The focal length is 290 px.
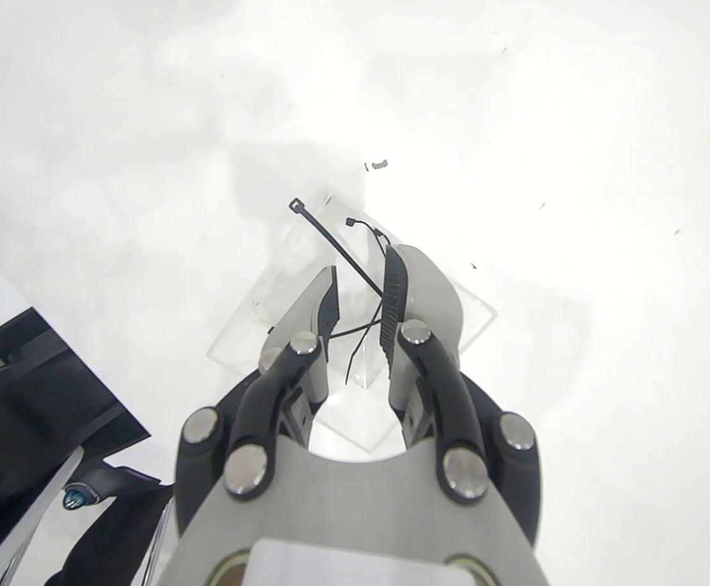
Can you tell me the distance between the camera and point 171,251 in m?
0.159

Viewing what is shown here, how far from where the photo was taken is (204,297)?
6.62 inches

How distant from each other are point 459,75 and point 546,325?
0.478ft

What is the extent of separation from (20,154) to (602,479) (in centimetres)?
40.2

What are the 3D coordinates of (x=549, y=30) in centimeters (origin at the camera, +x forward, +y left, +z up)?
(12.1, -9.0, 12.2)

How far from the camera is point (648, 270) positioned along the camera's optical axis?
0.523 feet

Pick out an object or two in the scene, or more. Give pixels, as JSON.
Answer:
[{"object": "clear plate", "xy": [271, 298]}, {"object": "black zip tie", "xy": [334, 244]}]

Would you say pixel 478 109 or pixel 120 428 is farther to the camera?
pixel 120 428

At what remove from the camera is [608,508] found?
220mm

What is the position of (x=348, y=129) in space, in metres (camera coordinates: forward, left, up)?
(0.137, 0.003, 0.082)

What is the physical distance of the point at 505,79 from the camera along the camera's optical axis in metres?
0.128

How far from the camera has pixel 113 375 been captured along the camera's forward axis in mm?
185

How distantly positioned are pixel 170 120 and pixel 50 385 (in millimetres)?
579

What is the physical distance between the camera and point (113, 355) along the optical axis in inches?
7.10

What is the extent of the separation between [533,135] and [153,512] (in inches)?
36.80

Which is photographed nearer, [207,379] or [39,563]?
[207,379]

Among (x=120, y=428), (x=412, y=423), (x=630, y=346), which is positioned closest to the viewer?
(x=412, y=423)

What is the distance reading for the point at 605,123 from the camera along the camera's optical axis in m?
0.134
